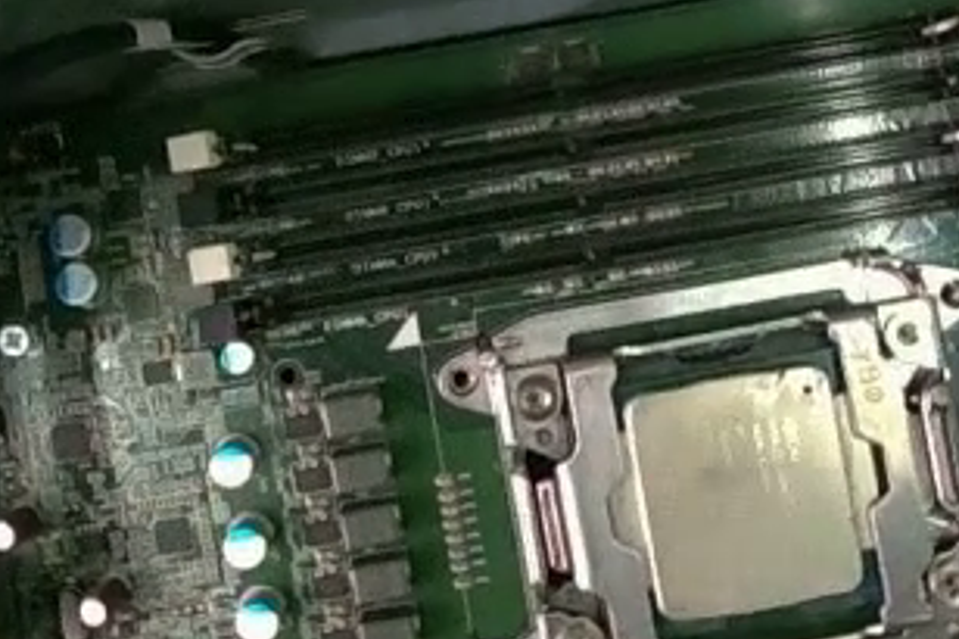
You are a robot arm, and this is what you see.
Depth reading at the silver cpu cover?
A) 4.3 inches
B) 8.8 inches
B) 8.8 inches
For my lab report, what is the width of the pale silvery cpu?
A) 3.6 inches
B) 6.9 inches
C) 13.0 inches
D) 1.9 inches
D) 1.9 inches
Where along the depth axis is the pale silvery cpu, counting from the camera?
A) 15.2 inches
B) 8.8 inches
B) 8.8 inches
